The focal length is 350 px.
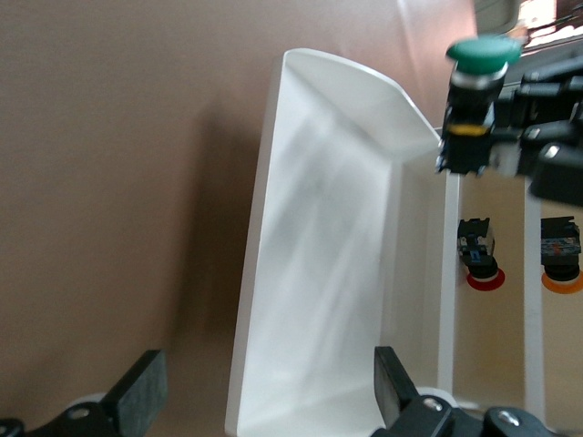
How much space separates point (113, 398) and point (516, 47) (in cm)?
25.8

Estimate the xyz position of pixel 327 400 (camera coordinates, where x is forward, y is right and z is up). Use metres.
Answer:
(0.288, 0.027, -0.146)

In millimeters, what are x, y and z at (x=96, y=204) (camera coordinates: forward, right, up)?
(219, -124, 11)

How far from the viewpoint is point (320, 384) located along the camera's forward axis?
0.940 ft

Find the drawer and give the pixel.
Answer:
(310, 273)

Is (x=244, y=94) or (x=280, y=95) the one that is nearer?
(x=280, y=95)

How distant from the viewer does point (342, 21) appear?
472mm

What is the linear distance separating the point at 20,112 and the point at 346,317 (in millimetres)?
277

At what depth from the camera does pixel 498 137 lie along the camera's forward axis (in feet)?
0.739

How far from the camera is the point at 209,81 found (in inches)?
11.41

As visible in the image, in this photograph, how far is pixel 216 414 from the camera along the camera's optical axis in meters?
0.298

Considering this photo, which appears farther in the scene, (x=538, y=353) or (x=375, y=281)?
(x=375, y=281)

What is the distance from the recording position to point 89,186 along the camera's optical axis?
0.707 feet

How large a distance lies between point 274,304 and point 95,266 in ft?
0.393

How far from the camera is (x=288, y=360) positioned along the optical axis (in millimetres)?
263

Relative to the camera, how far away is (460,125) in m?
0.229

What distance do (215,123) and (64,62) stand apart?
11.5cm

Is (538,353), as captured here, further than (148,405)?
Yes

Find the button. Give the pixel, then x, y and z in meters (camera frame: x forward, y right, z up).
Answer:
(478,64), at (0.202, 0.107, 0.092)
